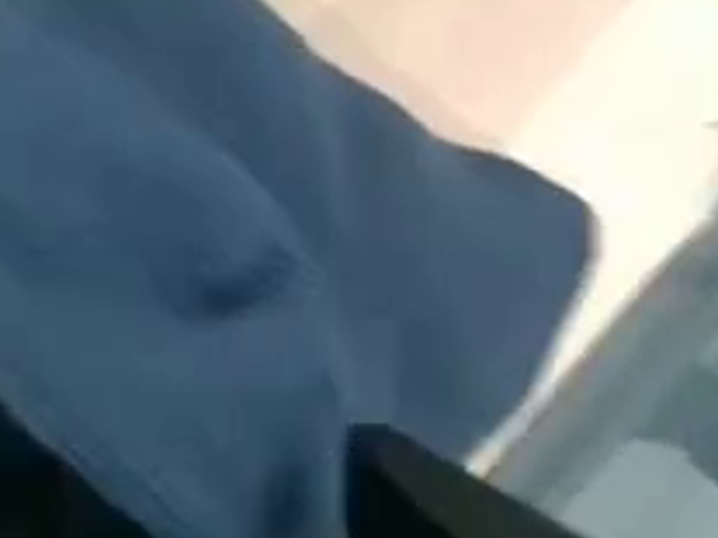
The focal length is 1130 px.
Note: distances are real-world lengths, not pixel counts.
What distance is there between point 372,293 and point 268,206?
27mm

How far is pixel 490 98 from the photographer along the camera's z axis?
216mm

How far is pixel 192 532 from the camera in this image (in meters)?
0.09

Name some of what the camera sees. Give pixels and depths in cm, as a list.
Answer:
- navy cloth (154, 293): 9.8 cm

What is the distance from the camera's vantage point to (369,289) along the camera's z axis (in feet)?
0.43

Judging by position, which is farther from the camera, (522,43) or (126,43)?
(522,43)

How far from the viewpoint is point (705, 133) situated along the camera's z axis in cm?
23.3

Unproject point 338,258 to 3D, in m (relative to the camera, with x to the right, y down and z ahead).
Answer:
(-0.003, -0.001, 0.126)

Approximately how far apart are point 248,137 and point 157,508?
0.142 ft

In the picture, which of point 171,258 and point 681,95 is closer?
point 171,258

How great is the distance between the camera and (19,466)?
90 millimetres

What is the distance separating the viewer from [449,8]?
21.0 centimetres

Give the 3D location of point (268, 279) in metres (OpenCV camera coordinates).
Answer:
(-0.009, 0.001, 0.106)

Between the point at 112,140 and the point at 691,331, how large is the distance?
0.17 m

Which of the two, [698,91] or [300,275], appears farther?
[698,91]

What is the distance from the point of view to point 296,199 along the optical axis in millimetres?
120

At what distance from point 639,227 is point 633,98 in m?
0.03

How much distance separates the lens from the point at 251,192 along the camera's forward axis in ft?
0.35
